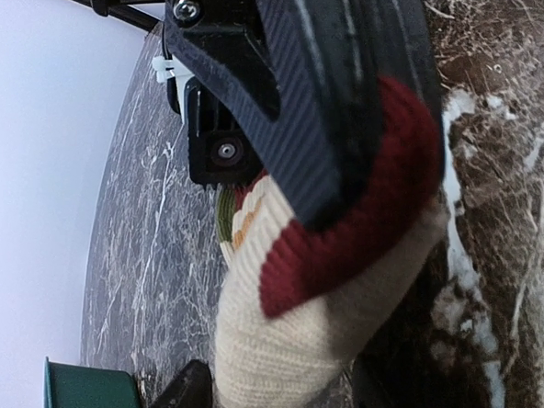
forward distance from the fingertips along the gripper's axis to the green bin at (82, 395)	0.050 meters
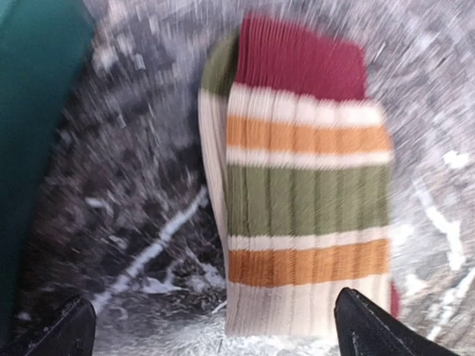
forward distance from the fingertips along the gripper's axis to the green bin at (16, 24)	0.039 meters
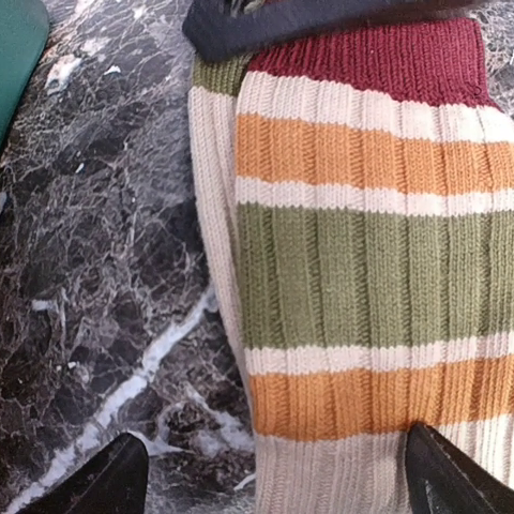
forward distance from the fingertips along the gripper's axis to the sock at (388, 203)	0.024 meters
